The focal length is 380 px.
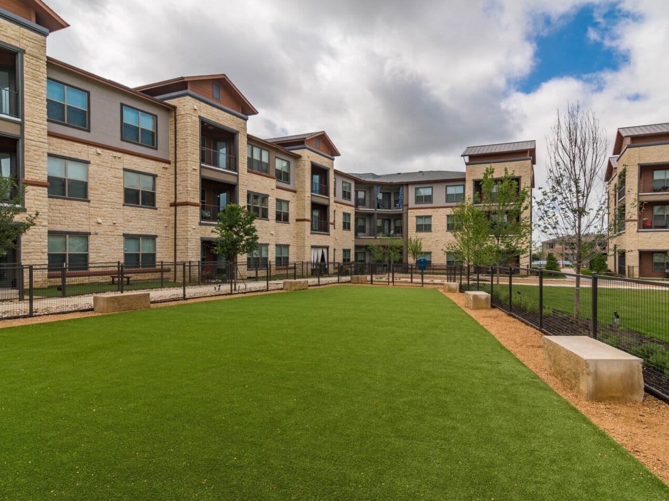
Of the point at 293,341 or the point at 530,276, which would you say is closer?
the point at 293,341

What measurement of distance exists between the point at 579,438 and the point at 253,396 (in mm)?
3800

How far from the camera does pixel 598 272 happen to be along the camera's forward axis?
3766cm

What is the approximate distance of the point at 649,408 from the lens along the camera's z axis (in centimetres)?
496

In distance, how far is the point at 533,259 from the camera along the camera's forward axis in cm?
3646

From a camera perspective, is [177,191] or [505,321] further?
[177,191]

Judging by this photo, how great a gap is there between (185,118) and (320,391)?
2357 centimetres

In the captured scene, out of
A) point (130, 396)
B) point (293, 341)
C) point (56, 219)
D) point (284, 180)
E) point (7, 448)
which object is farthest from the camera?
point (284, 180)

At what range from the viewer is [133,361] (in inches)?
259

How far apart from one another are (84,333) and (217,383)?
218 inches

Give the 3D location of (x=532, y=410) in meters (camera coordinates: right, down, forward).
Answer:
(2.47, 2.00, 4.80)

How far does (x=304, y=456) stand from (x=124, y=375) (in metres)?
3.79

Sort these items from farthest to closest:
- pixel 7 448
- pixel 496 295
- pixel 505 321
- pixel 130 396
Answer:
pixel 496 295
pixel 505 321
pixel 130 396
pixel 7 448

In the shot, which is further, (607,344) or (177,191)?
(177,191)

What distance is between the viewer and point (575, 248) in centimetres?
1246

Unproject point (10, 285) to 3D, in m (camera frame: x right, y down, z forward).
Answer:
(-10.41, 1.13, 11.80)

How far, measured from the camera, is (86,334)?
877cm

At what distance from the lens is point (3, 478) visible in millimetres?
3121

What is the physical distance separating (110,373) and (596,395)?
7.06 metres

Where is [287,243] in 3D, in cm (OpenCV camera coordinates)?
(-434, -60, 3426)

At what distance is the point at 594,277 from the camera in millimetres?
6681

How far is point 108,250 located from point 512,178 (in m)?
35.7

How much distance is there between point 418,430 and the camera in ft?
13.5
